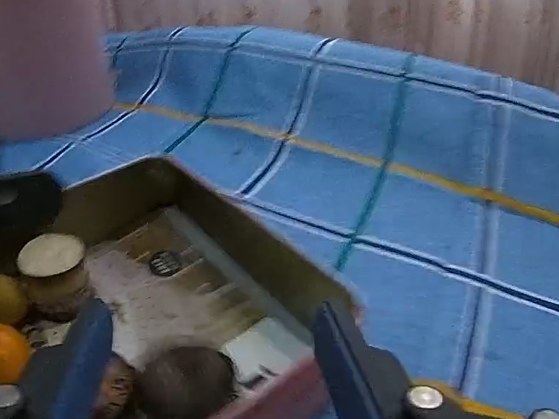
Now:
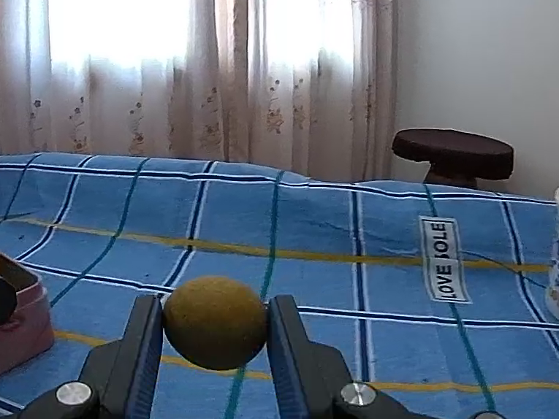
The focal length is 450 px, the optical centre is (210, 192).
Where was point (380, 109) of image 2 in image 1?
[554, 17]
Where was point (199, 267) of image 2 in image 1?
[509, 240]
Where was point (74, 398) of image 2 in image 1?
on the gripper
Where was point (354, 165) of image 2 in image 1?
[524, 71]
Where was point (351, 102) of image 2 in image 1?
[528, 4]
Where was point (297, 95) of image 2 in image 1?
out of view
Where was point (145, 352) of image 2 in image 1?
on the gripper
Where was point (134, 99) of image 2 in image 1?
out of view
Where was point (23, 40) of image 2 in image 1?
out of view
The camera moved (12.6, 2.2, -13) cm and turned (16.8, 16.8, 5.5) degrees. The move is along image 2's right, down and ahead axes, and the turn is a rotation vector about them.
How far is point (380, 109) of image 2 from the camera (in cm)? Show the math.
Match in image 1: (554, 17)
Lens distortion: too large to triangulate
Depth by eye ≈ 229.1 cm
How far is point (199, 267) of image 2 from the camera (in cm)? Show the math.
Match in image 1: (509, 240)
Lens distortion: too large to triangulate
Depth by eye ≈ 38.5 cm
